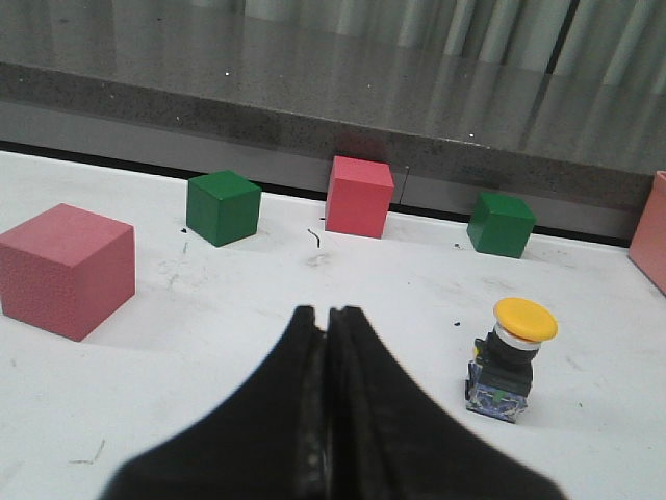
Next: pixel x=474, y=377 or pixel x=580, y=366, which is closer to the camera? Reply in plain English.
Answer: It looks like pixel x=474, y=377 is nearer.
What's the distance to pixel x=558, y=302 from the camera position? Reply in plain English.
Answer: That's 18.8 inches.
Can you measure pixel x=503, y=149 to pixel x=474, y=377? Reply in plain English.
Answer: roughly 11.7 inches
